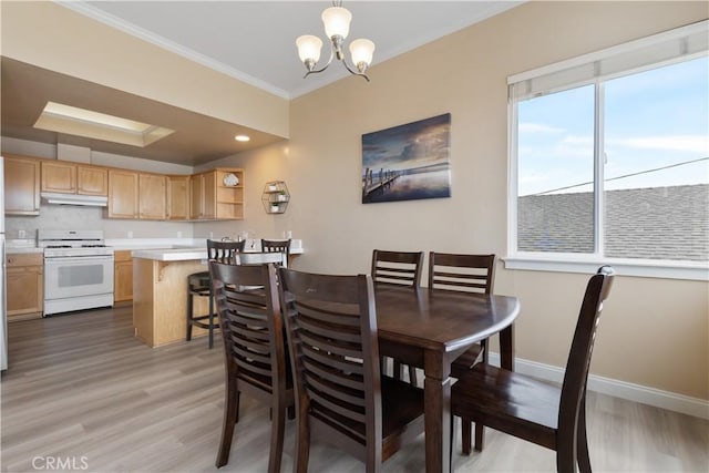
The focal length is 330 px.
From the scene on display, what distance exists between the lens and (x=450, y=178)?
295cm

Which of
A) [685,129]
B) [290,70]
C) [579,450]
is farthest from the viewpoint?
[290,70]

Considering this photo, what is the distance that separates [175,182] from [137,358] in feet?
12.3

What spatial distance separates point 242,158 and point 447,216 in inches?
138

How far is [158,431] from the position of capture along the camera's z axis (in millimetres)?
1879

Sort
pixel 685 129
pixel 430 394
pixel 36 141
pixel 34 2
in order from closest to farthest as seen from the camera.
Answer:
1. pixel 430 394
2. pixel 685 129
3. pixel 34 2
4. pixel 36 141

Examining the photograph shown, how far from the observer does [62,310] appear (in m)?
4.50

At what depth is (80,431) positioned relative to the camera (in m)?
1.87

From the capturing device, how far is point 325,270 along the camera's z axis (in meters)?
4.02

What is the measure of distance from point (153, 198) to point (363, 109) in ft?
13.5

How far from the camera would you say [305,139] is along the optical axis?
167 inches

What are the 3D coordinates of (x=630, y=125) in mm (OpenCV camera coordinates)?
(1863, -747, 2246)

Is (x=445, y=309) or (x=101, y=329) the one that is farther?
(x=101, y=329)

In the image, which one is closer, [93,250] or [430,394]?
[430,394]

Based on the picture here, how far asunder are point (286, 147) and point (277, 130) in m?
0.27

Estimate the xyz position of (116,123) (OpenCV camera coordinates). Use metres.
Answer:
(-3.45, -1.64, 4.84)

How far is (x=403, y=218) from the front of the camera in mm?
3285

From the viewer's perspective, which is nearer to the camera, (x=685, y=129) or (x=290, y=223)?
(x=685, y=129)

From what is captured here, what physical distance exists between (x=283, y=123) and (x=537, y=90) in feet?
9.75

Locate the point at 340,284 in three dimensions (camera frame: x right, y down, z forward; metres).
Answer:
(-0.04, 0.15, 1.05)

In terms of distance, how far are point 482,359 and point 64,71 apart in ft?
12.2

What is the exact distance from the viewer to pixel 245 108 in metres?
3.93

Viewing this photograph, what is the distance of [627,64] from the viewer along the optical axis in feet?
7.23
